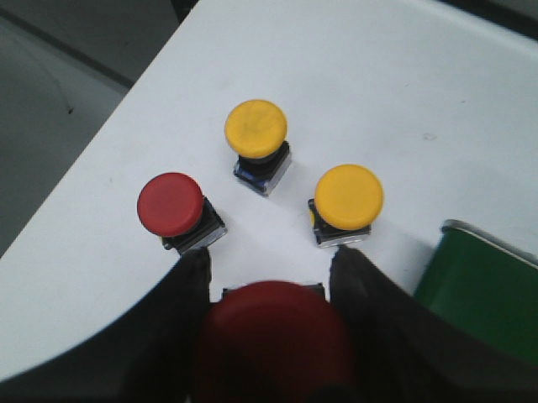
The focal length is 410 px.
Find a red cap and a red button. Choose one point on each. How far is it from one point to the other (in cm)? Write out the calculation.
Red cap: pixel (275, 342), depth ≈ 10.0 cm
Red button: pixel (171, 201), depth ≈ 23.8 cm
Offset across the image ≈ 6.5 cm
Depth offset = 23.8 - 10.0 = 13.8 cm
Total distance = √(offset across the image² + depth offset²) = √(6.5² + 13.8²) = 15.3 cm
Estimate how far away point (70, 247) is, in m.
0.31
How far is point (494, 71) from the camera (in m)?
0.33
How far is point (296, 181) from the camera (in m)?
0.32
